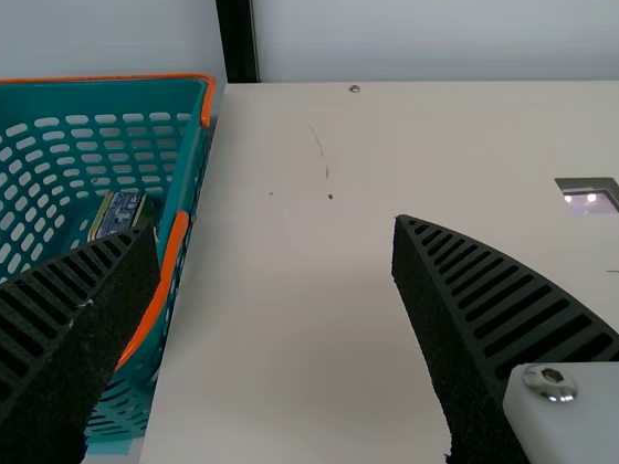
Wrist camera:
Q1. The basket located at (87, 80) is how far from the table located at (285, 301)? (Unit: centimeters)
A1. 37.4 centimeters

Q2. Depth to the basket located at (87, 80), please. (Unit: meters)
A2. 0.506 meters

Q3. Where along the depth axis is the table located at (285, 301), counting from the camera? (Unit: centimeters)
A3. 35.1 centimeters

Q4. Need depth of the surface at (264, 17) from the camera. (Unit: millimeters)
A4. 579 millimeters

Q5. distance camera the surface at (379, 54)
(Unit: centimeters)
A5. 61.7 centimeters

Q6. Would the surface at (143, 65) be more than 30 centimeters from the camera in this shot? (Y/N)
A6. Y

